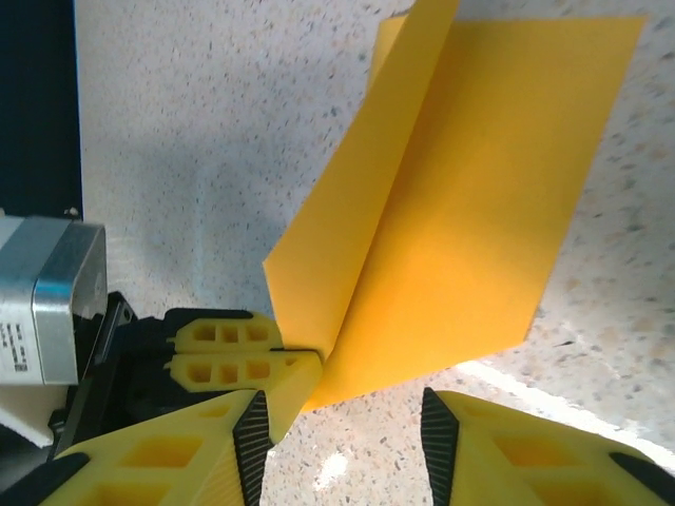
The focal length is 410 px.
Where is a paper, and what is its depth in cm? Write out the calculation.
Location: (437, 258)
Endpoints: (357, 394), (505, 21)
Size in pixels = √((505 - 357)² + (394 - 21)²) = 401 px
Real size ≈ 15.8 cm
Distance from the camera = focal length · real size / size in pixels = 410 · 15.8 / 401 = 16.2 cm
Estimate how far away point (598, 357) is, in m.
0.119
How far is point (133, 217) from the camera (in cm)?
42.4
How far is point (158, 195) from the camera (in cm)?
36.5
